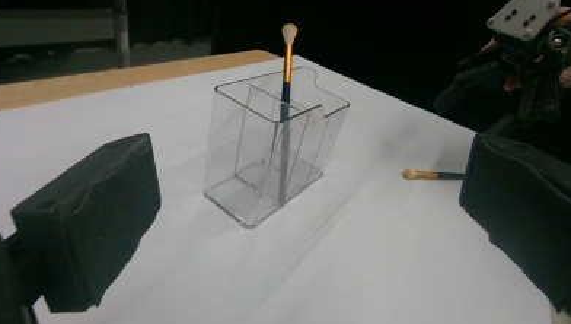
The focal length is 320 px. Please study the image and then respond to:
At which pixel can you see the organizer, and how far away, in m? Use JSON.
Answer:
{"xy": [270, 158], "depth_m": 0.225}

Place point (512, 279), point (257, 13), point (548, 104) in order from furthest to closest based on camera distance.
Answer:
point (257, 13), point (548, 104), point (512, 279)

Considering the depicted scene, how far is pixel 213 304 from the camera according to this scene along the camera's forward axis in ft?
0.668

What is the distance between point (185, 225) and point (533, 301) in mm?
299

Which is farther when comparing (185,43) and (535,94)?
(185,43)

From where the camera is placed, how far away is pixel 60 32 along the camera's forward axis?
149.3 centimetres

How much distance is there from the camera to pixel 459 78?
40.3cm

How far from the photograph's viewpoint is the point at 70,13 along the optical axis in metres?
1.489

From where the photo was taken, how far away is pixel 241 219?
0.867 feet

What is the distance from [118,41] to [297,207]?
69.17 inches

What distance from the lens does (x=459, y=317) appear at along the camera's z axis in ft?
0.781

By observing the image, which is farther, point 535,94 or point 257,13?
point 257,13

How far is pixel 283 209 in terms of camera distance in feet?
0.960

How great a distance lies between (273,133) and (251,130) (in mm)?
18

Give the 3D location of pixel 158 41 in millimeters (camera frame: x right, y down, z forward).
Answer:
(-980, -926, 2416)

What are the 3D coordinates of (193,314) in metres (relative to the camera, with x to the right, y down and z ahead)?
(-0.057, 0.094, 0.195)

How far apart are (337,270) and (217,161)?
128 millimetres

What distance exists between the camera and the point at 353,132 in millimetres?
464
